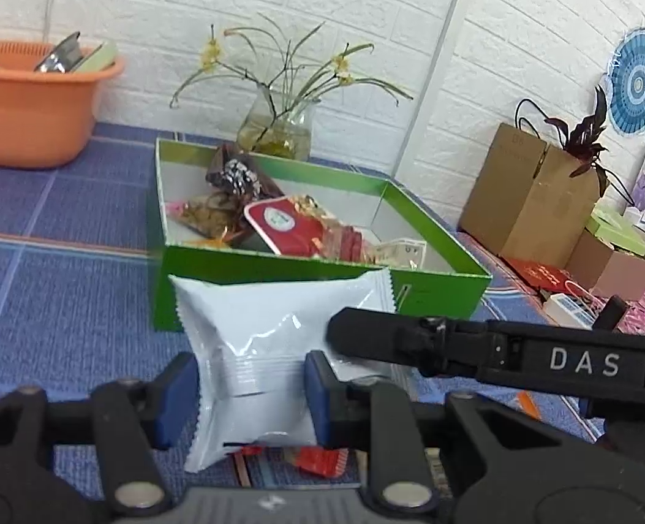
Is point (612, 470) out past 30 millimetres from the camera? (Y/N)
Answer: Y.
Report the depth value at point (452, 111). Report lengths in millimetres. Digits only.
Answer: 859
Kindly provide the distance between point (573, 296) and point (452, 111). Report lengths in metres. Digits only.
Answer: 0.436
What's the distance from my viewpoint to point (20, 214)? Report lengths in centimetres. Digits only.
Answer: 35.4
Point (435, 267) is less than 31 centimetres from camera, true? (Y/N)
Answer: N.
